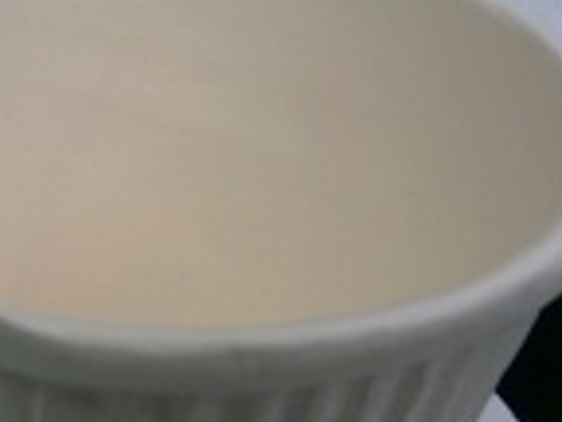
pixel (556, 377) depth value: 98 mm
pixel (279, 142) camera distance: 116 mm
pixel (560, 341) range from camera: 97 mm
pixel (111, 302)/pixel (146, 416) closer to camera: pixel (146, 416)
